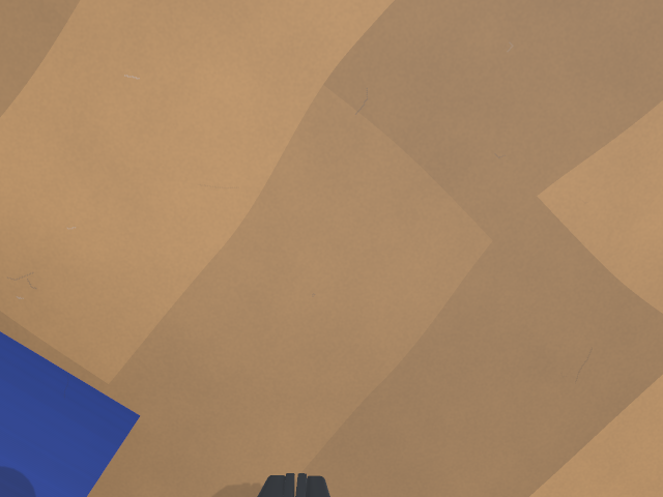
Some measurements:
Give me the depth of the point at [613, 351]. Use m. 0.123
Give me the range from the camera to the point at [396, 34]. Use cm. 10.7
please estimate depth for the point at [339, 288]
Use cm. 11.9
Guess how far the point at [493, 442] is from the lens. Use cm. 12.8
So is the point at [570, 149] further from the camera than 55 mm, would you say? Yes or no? yes
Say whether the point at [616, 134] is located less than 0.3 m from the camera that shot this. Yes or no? yes
